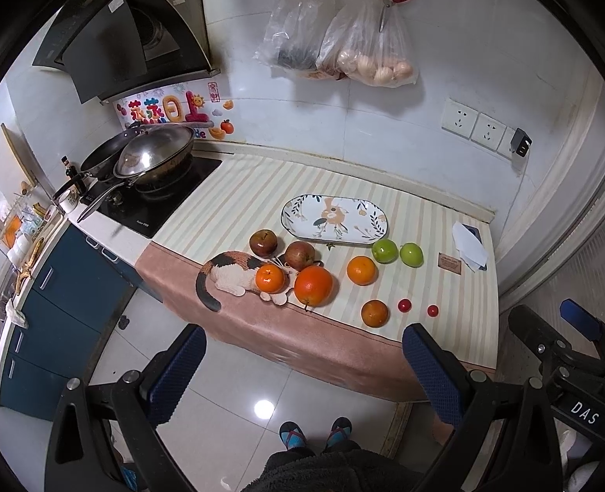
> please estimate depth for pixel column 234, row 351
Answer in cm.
112.7 centimeters
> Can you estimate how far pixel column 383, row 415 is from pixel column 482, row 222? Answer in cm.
97.8 centimeters
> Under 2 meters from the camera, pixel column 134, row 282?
yes
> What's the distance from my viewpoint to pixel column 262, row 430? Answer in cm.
88.8 centimeters
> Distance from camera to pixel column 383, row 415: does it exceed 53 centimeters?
yes
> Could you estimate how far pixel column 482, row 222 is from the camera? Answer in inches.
24.9 inches
